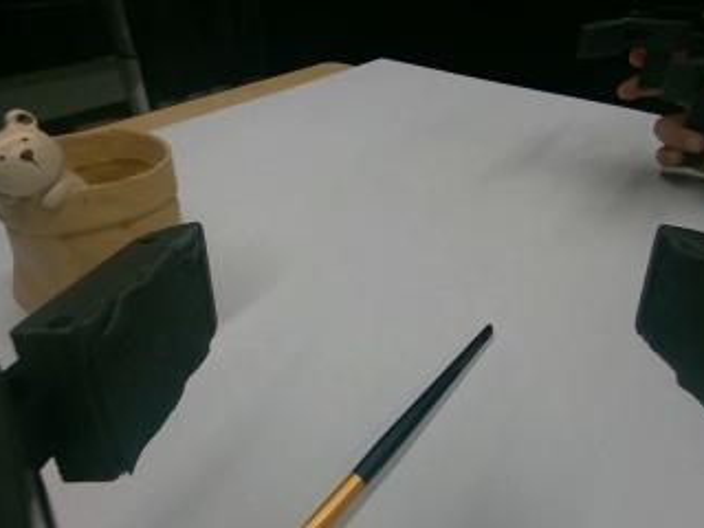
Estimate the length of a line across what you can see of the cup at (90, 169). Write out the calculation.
Physical size ≈ 8.0 cm
Endpoints: (3, 222), (150, 134)
Apparent size = √((150 - 3)² + (222 - 134)²) = 171 px
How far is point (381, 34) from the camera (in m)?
1.158
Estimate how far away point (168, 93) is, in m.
2.175
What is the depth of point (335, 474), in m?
0.186
